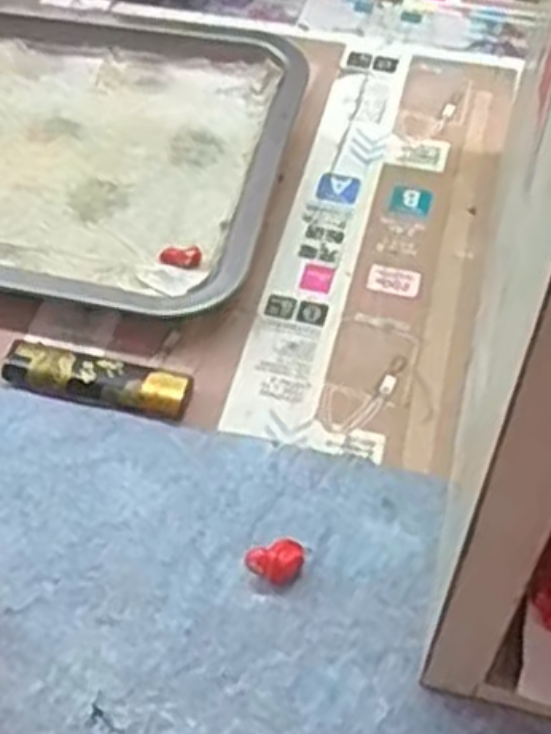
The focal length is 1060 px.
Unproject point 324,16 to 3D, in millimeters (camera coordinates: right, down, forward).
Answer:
(28, -205, 617)

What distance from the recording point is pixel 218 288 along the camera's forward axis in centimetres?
46.2

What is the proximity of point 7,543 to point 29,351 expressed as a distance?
88 millimetres

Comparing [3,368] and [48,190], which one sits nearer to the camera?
[3,368]

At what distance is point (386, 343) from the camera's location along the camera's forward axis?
46.9 centimetres

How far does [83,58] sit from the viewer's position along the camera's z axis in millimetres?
587

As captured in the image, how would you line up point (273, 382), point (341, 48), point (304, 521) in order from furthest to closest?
point (341, 48)
point (273, 382)
point (304, 521)

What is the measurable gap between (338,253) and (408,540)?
0.154m

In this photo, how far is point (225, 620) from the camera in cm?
38.4

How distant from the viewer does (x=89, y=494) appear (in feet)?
1.365

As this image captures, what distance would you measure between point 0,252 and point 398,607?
0.248m

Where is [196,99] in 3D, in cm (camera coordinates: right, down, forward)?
(-4.3, -14.4, 56.4)

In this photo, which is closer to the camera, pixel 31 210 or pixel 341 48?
pixel 31 210

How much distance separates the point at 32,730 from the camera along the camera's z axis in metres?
0.357

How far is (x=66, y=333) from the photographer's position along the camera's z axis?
46.3 cm

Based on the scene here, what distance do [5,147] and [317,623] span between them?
0.302 meters

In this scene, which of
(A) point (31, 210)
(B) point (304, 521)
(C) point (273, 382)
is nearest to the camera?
(B) point (304, 521)

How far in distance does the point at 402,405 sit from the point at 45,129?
24.7 centimetres

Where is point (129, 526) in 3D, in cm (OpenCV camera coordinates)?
(-5.7, 6.2, 40.8)

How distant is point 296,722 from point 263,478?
0.319 feet

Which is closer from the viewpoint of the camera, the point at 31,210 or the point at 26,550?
the point at 26,550

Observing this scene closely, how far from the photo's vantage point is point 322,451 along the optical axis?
0.433 m

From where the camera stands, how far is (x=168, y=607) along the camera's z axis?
385 millimetres
